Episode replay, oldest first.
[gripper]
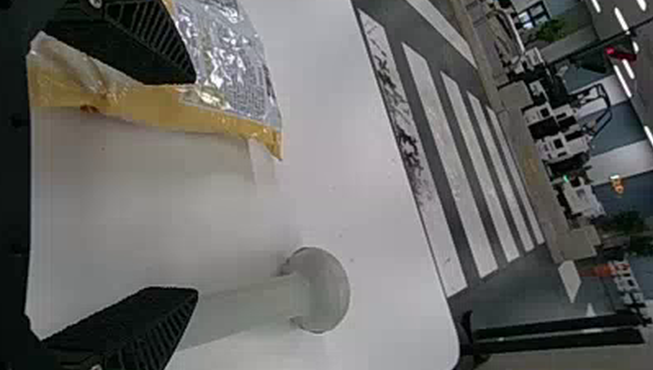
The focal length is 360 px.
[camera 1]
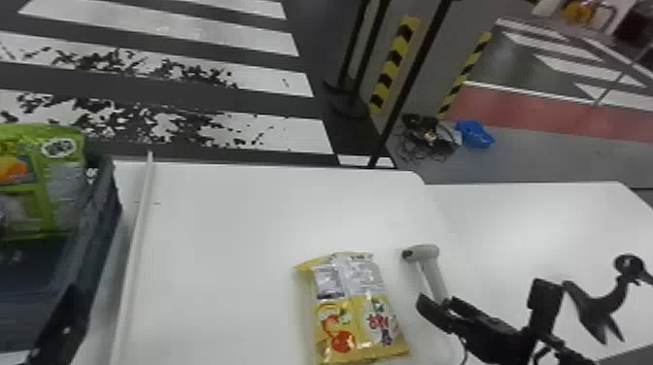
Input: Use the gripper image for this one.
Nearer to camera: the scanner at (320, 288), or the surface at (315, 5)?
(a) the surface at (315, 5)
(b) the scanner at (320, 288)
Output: b
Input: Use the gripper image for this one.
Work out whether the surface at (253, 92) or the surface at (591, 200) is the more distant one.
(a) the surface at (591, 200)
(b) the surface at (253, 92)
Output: a
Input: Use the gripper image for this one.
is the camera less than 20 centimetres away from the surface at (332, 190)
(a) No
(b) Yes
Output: a
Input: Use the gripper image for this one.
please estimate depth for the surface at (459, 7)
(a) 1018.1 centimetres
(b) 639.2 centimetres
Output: b
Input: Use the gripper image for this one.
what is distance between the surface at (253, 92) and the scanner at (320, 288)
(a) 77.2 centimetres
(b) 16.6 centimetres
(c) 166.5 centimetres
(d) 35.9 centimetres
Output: b
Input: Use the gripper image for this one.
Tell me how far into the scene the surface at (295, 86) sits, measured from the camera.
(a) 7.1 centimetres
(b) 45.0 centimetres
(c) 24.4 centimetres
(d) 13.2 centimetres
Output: b
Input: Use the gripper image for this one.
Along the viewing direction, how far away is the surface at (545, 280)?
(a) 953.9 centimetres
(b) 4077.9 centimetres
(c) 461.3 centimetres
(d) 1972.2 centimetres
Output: c
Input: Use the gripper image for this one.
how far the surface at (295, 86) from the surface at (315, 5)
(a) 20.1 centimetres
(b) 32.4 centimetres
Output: a
